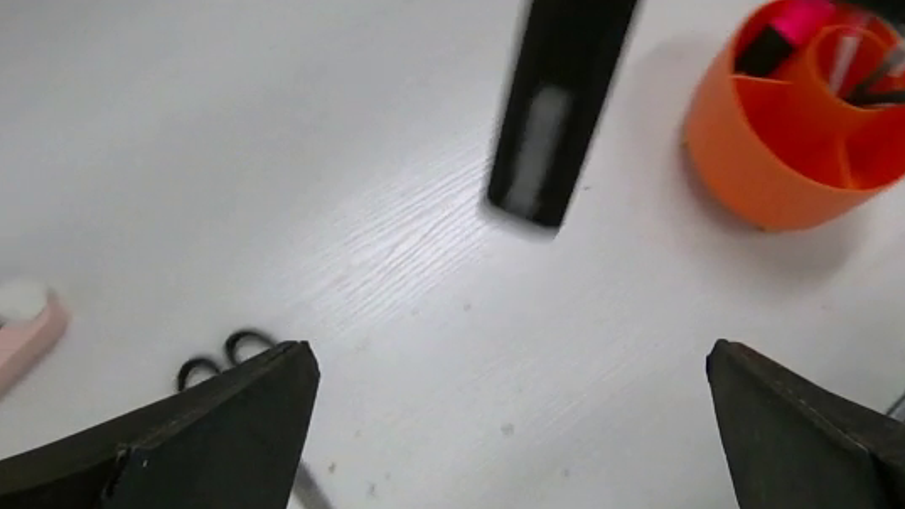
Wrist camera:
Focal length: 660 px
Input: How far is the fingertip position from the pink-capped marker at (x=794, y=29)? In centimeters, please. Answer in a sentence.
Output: The distance separating the pink-capped marker at (x=794, y=29) from the fingertips is 38.7 centimeters.
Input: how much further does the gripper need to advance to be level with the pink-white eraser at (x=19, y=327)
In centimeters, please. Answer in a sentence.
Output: Along the gripper's pointing direction, the pink-white eraser at (x=19, y=327) lies ahead of the fingertips by 12.6 centimeters.
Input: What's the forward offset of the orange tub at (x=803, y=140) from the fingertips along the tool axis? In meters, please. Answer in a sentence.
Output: The approach-axis offset between the TCP and the orange tub at (x=803, y=140) is 0.263 meters.
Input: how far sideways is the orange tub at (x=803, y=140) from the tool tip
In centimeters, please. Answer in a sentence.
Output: The sideways correction needed to align the end effector with the orange tub at (x=803, y=140) is 18.2 centimeters right.
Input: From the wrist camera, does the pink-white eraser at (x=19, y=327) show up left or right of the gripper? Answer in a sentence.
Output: Relative to my fingers, the pink-white eraser at (x=19, y=327) is on my left.
